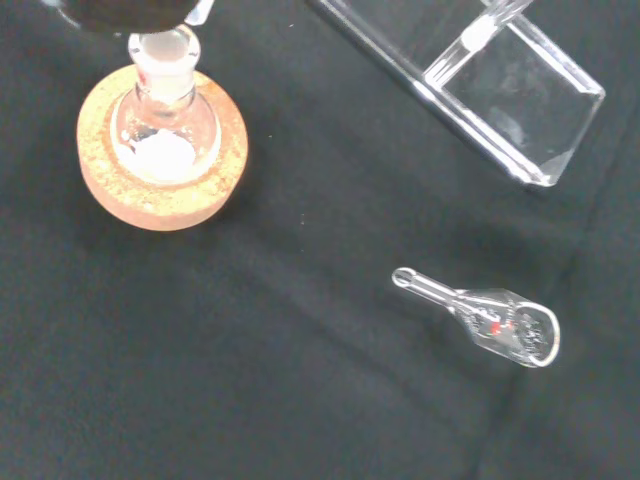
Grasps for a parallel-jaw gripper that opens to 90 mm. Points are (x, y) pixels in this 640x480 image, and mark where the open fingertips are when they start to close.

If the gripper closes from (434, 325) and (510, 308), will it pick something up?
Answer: No

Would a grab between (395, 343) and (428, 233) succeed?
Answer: No

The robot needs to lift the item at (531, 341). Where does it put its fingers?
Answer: [[467, 354], [484, 273]]

